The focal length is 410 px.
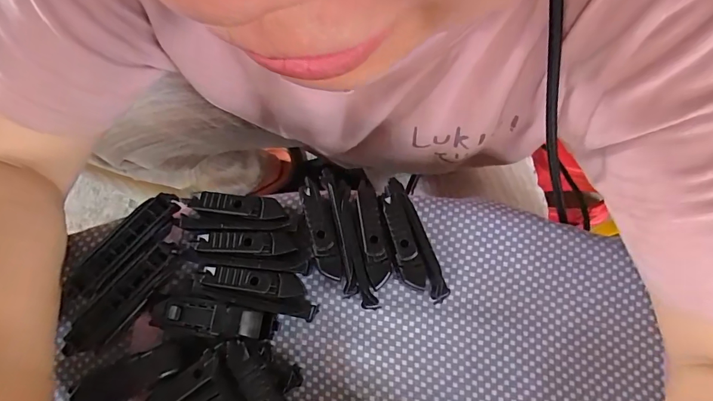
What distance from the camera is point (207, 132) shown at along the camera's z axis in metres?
0.451

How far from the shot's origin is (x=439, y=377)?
251 millimetres

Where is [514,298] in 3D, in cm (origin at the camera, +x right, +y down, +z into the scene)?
(10.0, 6.2, 26.2)

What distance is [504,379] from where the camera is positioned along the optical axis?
0.250 metres

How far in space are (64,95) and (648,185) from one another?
32.3 centimetres

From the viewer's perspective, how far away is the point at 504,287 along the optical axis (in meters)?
0.263

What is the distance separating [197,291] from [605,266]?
0.254 meters

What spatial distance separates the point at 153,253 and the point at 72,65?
0.118 m

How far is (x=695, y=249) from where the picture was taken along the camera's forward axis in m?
0.197

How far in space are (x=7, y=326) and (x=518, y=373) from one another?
28.4 cm

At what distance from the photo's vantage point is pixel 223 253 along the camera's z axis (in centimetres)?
25.0

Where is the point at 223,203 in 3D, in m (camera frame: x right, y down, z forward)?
(-0.083, 0.002, 0.257)

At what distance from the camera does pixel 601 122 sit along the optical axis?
19.9cm

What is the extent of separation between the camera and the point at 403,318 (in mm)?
259

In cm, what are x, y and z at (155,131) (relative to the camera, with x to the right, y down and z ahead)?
(-19.9, -6.8, 41.1)

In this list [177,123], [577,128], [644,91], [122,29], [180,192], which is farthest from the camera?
[180,192]

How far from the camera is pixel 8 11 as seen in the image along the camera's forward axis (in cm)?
21.7

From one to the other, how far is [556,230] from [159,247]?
0.828 ft

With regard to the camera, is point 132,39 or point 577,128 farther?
point 132,39

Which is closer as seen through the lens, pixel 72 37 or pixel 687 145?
pixel 687 145

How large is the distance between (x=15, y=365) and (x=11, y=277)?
0.157 ft

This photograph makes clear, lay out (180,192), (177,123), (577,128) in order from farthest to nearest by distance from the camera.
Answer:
(180,192) > (177,123) > (577,128)
